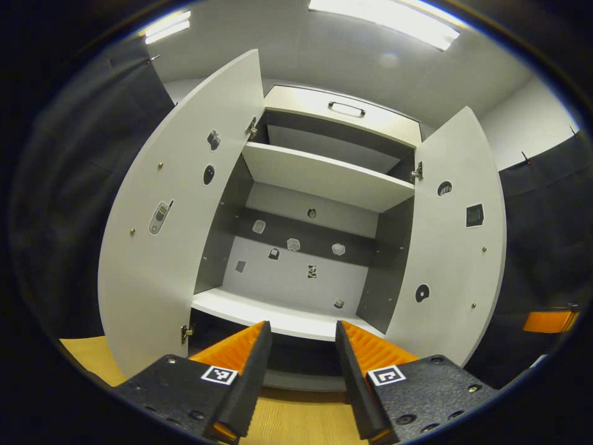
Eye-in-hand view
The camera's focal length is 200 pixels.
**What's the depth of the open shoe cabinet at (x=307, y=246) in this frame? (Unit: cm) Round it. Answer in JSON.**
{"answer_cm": 70}

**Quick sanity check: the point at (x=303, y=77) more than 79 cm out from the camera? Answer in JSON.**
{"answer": true}

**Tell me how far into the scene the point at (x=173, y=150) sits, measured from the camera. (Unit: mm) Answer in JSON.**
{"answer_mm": 213}

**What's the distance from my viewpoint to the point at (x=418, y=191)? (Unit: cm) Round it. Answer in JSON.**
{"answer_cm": 41}

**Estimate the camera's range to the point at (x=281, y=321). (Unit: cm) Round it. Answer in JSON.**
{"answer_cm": 42}

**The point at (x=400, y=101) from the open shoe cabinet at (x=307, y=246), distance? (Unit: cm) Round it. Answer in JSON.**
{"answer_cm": 150}

